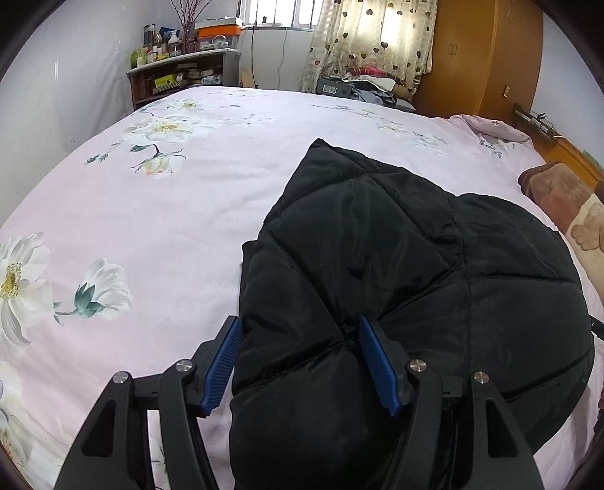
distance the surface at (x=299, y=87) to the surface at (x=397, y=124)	123.6 cm
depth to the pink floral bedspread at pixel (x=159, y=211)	21.6 cm
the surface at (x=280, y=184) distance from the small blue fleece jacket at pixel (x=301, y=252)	no small blue fleece jacket in view
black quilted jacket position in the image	(x=408, y=271)
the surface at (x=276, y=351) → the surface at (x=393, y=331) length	6.1 cm
